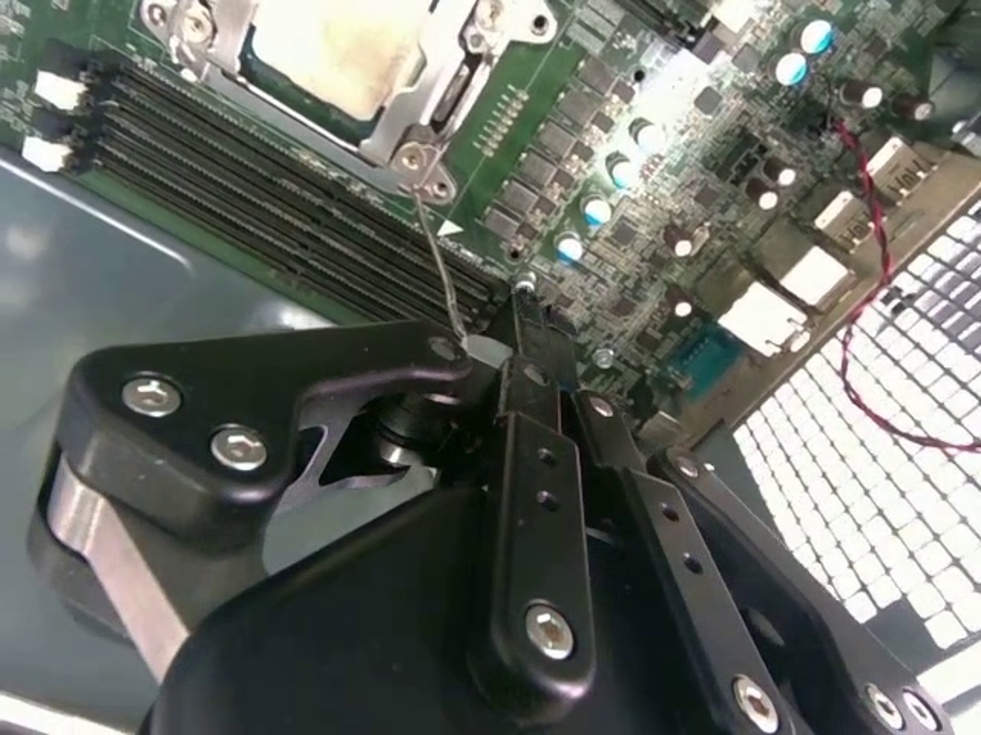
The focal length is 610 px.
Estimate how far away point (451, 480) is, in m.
0.109
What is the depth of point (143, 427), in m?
0.065
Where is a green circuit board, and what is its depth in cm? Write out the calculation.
Pixel: (557, 107)
Edge pixels: (547, 46), (808, 224)
Size in the image = sqrt((808 - 547)^2 + (224 - 46)^2) = 316 px
True size ≈ 9.6 cm
Depth = focal length * true size / size in the image = 610 * 9.6 / 316 = 18.5 cm
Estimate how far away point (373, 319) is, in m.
0.221
